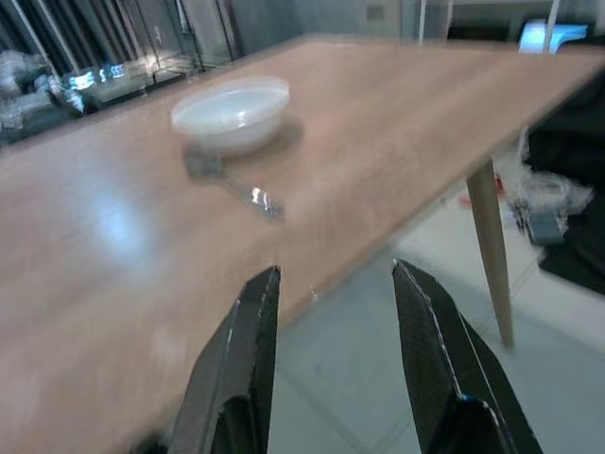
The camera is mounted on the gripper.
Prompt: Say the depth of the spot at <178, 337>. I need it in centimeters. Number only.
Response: 25.6

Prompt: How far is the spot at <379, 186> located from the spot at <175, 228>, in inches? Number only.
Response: 7.6

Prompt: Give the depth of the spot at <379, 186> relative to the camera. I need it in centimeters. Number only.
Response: 35.1

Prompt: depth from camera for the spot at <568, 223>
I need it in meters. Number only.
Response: 1.179

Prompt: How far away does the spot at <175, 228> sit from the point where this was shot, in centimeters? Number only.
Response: 36.0

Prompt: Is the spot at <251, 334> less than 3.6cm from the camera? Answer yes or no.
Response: No

